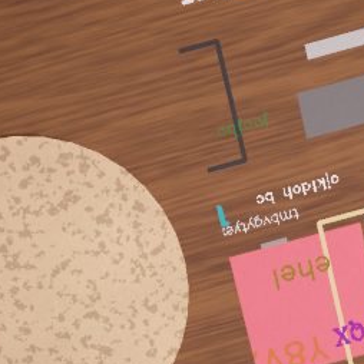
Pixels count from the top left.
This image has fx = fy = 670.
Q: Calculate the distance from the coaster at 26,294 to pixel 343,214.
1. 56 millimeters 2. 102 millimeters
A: 2
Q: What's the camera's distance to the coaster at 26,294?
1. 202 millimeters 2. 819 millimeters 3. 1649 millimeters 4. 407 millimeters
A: 1
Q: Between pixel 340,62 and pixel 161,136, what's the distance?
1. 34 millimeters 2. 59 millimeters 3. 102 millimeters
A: 2
